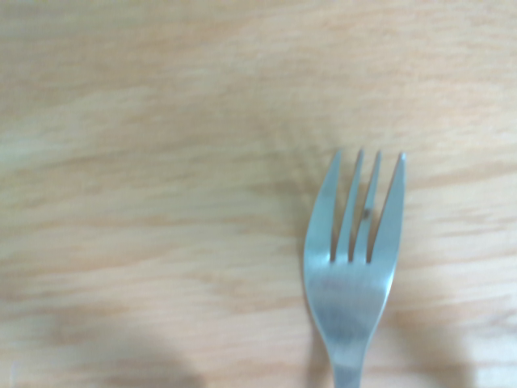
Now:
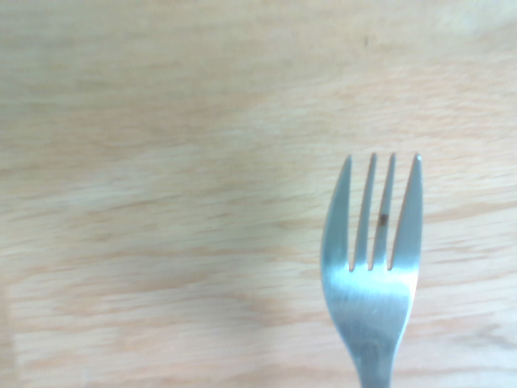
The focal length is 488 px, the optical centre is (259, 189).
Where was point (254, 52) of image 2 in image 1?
out of view
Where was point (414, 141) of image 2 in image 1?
[420, 87]
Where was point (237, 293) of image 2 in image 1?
[202, 271]
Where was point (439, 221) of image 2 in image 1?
[447, 184]
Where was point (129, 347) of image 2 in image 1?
[67, 339]
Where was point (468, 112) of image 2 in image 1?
[485, 52]
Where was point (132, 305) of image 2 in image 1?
[70, 287]
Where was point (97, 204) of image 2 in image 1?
[24, 161]
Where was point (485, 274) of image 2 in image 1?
[502, 248]
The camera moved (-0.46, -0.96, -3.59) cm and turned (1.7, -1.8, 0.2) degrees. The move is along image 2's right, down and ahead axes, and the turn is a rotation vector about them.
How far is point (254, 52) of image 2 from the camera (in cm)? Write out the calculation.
In image 1: out of view, so can't triangulate
Depth ~ 19.2 cm
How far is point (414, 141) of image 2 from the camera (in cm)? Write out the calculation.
In image 1: (420, 87)
Lens distortion: small
Without the rotation = (420, 87) rotated by (-1.7, 1.8, -0.2) degrees = (436, 100)
Disparity in y = 100 - 141 = -41 px
Pixels from centre = 100 - 189 = -89 px
Depth = (focal length * move down - pixels from centre * move ahead) / disparity = (488 * (-0.96) - (-89) * (-3.59)) / (-41) = (-468.48 - 319.51) / (-41) = -787.99 / (-41) = 19.2 cm
